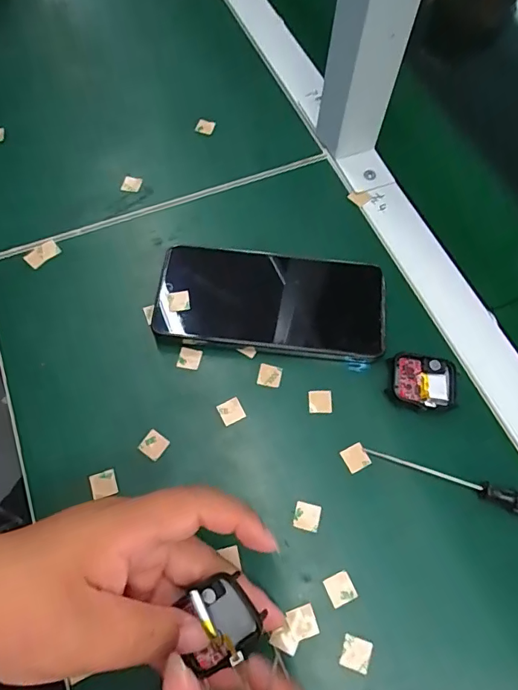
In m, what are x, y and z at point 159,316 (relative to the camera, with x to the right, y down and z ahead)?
(-0.070, -0.020, 0.322)

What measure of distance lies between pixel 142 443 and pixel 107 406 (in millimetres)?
38

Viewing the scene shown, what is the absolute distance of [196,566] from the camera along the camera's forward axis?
237mm

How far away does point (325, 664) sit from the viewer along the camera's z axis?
0.25m

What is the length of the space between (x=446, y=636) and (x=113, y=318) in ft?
0.95

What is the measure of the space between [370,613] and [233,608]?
0.266ft

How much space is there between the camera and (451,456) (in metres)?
0.29

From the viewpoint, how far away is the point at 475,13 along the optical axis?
3.480 feet

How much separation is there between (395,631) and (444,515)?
70 millimetres

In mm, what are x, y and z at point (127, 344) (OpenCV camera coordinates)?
(-95, -1, 329)

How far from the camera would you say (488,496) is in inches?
10.93

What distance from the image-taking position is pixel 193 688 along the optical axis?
0.599 feet

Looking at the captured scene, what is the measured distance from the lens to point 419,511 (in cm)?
27.9

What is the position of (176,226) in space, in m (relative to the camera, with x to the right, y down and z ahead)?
(-0.067, -0.096, 0.369)

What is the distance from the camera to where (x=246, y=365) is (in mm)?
322

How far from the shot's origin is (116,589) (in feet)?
0.69

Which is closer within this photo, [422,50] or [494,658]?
[494,658]

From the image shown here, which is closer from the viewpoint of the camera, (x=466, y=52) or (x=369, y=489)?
(x=369, y=489)

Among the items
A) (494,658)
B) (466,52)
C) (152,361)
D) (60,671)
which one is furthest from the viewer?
(466,52)

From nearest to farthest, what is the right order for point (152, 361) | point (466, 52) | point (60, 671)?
1. point (60, 671)
2. point (152, 361)
3. point (466, 52)

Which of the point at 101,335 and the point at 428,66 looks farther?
the point at 428,66

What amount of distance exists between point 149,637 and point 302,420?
0.15 m

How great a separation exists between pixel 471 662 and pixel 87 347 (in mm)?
303
